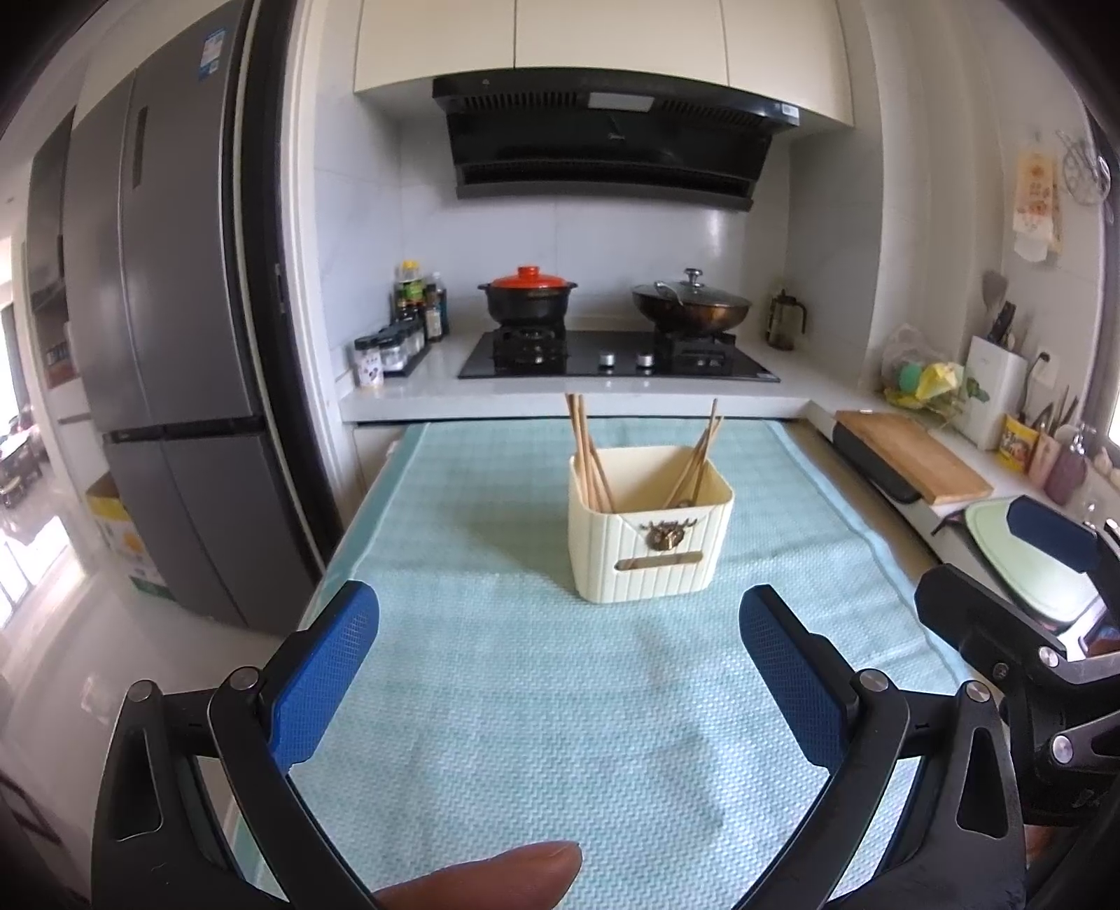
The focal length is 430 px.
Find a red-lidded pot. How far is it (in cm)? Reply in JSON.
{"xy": [526, 298], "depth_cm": 96.4}
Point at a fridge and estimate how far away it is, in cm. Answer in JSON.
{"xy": [243, 472], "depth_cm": 83.4}
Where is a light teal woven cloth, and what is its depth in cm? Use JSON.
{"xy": [507, 712], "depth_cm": 34.0}
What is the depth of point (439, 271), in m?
1.223
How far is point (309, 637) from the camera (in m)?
0.079
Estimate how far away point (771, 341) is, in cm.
123.7
